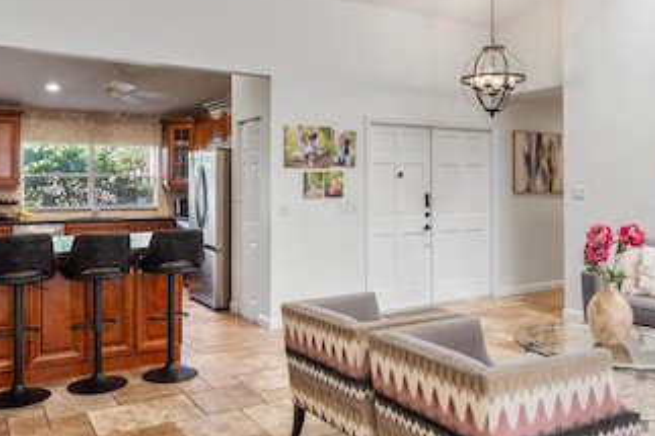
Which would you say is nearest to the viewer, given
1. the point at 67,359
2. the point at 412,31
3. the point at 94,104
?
the point at 67,359

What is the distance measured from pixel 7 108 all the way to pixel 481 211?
6125 millimetres

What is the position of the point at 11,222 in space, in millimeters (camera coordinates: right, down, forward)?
(-3978, 36, 7667)

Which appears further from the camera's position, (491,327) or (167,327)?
(491,327)

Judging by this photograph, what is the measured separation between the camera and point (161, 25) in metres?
4.87

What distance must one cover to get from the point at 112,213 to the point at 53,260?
5.04 metres

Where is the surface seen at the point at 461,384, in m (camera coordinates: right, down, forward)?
(0.45, 0.56, 2.11)

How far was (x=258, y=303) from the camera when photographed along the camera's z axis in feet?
19.4

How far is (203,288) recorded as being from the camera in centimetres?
702

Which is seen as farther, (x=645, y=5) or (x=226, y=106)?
(x=226, y=106)

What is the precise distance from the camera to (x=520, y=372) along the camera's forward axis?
6.80 feet

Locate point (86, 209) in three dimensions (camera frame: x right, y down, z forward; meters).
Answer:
(-3.45, -0.13, 8.70)

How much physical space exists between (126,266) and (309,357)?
1.71 meters

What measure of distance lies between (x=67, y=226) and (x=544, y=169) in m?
6.10

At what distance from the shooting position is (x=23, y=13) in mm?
4295

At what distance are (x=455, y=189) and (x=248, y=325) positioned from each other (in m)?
2.77

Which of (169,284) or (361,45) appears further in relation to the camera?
(361,45)

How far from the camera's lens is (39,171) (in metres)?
8.45

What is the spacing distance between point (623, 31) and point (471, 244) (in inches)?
109

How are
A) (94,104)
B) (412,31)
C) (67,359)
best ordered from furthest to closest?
(94,104), (412,31), (67,359)

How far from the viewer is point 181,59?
497cm

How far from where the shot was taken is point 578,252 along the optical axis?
19.5 feet

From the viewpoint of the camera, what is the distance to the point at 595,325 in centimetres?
331
